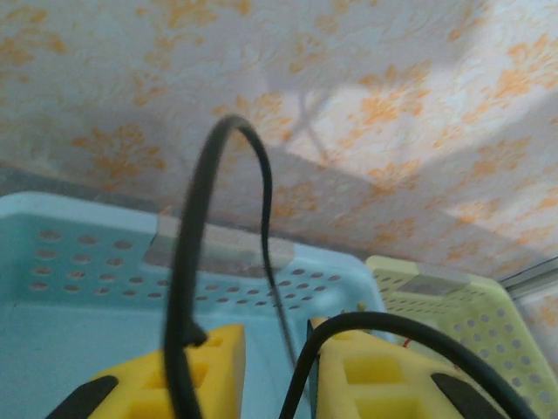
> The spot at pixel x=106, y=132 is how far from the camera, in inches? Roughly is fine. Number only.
9
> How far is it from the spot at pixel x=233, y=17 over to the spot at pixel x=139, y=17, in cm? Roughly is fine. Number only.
5
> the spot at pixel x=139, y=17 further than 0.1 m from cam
yes
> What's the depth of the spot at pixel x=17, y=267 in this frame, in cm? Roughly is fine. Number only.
15
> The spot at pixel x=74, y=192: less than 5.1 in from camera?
no
